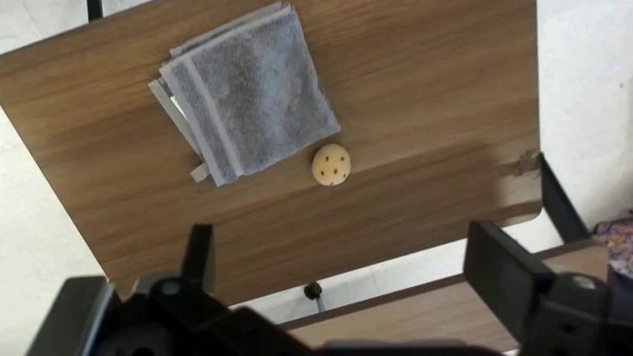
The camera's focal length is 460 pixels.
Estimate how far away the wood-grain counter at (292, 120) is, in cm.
57.2
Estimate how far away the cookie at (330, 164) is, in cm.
57.8
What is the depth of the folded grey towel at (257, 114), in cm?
54.8
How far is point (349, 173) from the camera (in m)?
0.617
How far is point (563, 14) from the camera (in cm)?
128.3
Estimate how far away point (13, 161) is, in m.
1.351
